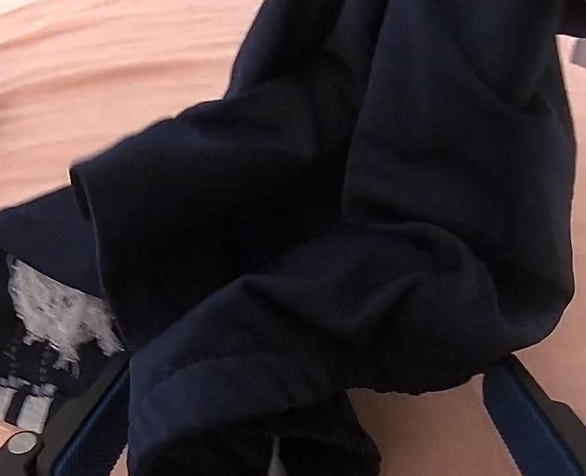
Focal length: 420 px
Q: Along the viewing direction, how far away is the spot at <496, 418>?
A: 94 mm
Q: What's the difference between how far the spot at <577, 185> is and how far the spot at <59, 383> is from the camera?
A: 51 mm
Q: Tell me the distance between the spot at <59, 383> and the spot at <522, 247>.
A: 151 mm
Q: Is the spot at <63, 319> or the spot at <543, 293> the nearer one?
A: the spot at <543, 293>
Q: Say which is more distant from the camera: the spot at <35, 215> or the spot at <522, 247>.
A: the spot at <35, 215>
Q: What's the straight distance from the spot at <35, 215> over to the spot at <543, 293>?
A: 165 mm
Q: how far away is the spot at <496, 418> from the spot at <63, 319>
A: 142 mm
